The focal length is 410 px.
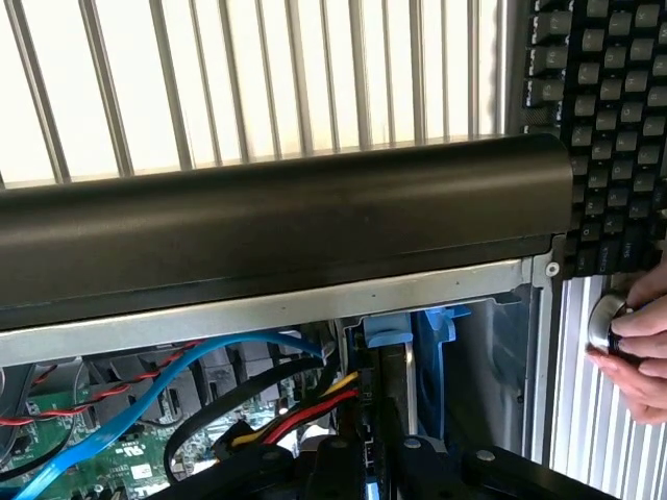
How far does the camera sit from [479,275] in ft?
0.44

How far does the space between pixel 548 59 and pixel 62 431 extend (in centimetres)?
41.1

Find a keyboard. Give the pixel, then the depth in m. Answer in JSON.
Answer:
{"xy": [615, 125], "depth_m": 0.275}

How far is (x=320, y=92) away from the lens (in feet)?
0.89

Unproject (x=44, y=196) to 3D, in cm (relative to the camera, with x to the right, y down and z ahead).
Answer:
(-8.1, -1.6, 11.4)

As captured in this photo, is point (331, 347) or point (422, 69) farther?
point (422, 69)

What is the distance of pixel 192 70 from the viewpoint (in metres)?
0.26

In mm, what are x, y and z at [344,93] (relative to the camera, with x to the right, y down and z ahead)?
(8, -108, 274)

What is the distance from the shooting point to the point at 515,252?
13.3 centimetres

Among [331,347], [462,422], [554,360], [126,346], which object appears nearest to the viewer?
[126,346]

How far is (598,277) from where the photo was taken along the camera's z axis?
0.34 m

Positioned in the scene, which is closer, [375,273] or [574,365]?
[375,273]

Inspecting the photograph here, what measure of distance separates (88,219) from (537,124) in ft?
0.90

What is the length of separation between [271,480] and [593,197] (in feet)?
0.96

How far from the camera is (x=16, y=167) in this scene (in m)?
0.26

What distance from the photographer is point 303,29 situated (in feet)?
0.85

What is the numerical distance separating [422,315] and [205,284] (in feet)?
0.33

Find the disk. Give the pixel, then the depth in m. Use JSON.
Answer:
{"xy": [409, 389], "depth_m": 0.164}

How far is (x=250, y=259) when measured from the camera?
4.73 inches
